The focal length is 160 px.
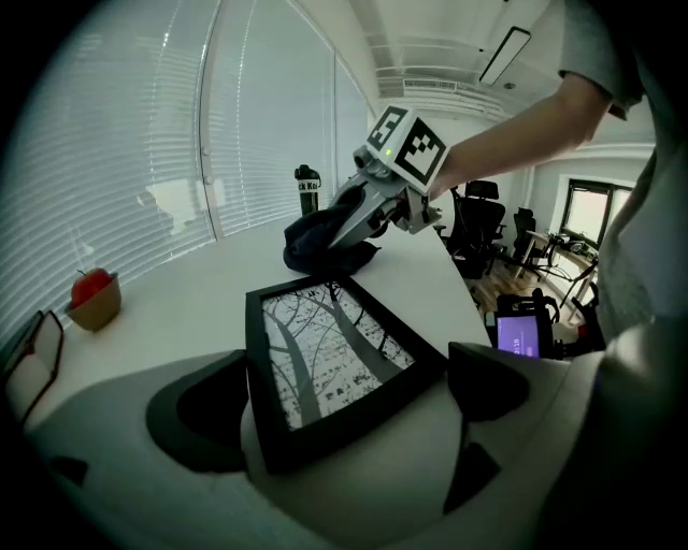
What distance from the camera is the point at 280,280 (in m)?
0.203

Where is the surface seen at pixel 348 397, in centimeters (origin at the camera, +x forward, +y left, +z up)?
(7.6, -0.1, -6.9)

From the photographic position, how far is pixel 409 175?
14.2 cm

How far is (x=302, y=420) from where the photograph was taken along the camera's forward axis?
0.210ft

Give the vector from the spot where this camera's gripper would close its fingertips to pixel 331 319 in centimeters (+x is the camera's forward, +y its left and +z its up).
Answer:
(2.3, 2.1, 1.4)

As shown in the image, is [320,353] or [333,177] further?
[333,177]

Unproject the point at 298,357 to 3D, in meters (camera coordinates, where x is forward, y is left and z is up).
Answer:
(0.100, 0.033, -0.057)

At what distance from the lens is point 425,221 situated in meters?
0.226

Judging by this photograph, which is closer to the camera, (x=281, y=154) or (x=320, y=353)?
(x=320, y=353)

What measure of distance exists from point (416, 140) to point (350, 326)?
18.1 cm

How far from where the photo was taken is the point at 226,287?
0.191 m

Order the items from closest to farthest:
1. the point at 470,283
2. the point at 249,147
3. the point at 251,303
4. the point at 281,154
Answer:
1. the point at 251,303
2. the point at 249,147
3. the point at 281,154
4. the point at 470,283

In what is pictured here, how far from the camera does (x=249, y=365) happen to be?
88 millimetres

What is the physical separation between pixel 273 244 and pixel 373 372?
13.73 inches

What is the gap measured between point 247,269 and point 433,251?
13.21 inches

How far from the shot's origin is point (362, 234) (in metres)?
0.199

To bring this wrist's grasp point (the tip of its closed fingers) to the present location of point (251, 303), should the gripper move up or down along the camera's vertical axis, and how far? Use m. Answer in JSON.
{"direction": "up", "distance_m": 0.024}

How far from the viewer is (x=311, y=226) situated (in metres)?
0.208

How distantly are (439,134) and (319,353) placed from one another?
0.228 metres

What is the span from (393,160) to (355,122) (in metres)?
1.826

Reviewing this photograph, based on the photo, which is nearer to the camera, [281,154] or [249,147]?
[249,147]

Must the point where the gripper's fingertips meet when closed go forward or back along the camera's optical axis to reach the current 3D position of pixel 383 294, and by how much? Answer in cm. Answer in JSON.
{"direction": "forward", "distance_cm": 6.3}

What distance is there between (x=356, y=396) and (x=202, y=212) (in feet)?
2.070

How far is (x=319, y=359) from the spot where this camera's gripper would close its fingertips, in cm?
2.8

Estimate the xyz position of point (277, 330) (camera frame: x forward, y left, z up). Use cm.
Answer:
(12.1, 5.6, -4.6)

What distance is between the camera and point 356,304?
0.151 meters

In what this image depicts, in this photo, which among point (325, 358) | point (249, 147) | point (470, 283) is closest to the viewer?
point (325, 358)
